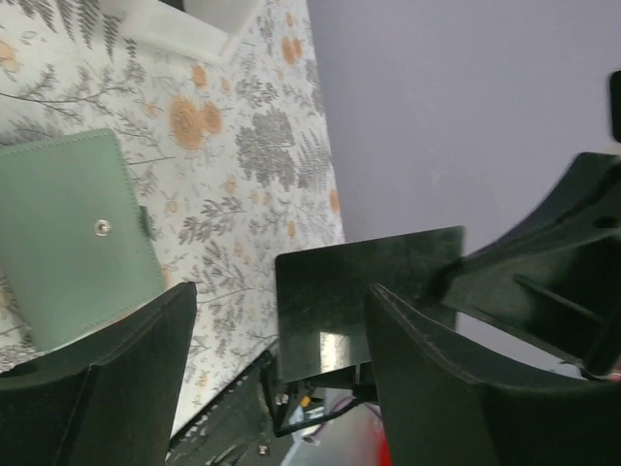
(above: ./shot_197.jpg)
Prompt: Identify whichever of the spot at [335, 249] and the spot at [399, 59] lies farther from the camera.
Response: spot at [399, 59]

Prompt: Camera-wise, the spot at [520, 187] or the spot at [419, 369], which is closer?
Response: spot at [419, 369]

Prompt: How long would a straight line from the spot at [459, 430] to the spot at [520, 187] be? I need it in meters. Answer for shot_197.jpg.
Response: 0.687

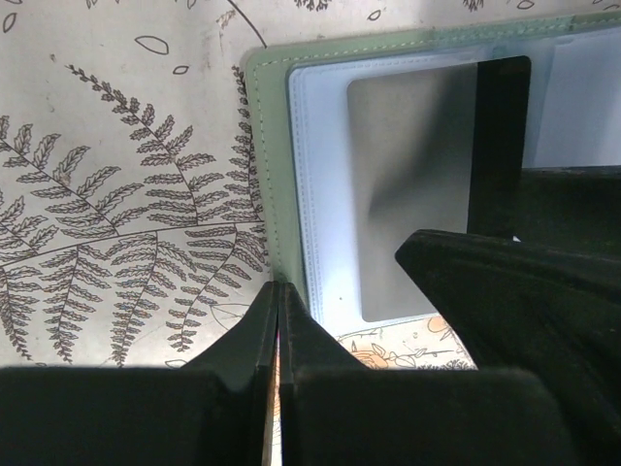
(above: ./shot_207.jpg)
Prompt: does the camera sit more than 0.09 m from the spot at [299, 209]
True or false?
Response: true

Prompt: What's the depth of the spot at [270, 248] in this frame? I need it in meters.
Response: 0.143

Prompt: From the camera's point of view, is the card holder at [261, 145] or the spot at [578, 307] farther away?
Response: card holder at [261, 145]

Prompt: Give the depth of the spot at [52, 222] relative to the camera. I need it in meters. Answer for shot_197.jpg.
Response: 0.208

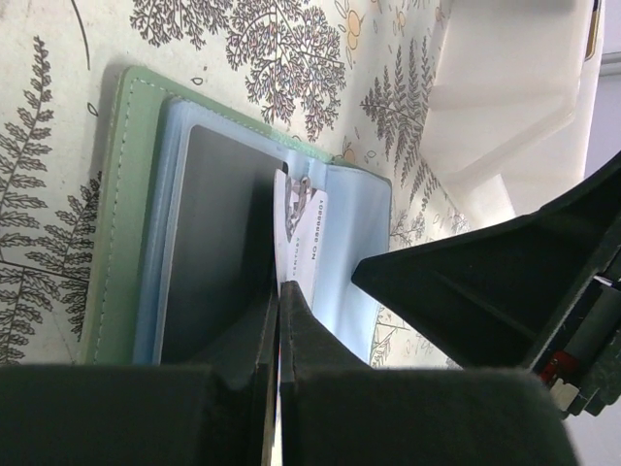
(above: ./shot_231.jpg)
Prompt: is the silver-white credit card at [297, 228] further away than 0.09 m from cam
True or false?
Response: true

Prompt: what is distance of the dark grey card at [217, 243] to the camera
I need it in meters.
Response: 0.119

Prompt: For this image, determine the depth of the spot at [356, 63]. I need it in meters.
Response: 0.193

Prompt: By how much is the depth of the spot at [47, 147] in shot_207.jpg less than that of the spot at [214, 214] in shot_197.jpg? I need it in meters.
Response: 0.273

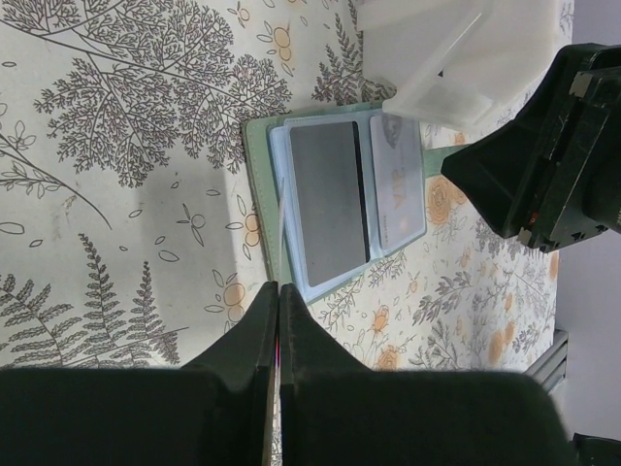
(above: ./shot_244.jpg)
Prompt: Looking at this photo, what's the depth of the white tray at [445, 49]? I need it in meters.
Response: 0.216

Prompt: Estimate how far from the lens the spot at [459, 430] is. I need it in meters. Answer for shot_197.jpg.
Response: 0.070

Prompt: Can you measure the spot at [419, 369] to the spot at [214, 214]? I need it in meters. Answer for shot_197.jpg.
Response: 0.318

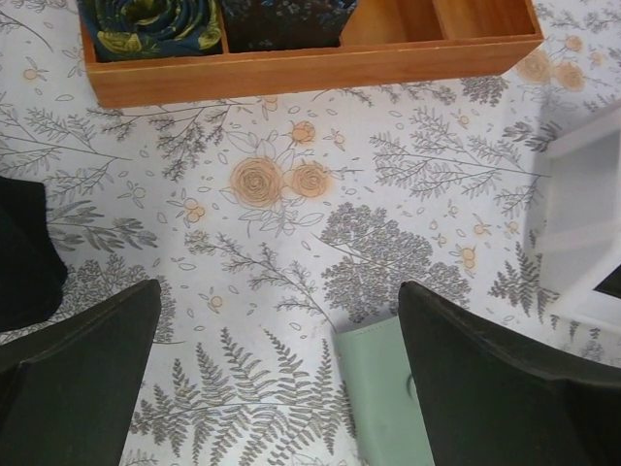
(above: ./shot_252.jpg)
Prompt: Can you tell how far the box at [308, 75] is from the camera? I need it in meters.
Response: 0.313

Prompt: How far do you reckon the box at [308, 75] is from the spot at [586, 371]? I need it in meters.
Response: 0.281

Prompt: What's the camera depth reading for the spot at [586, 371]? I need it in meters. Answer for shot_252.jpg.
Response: 0.076

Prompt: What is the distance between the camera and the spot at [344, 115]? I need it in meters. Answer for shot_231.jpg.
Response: 0.189

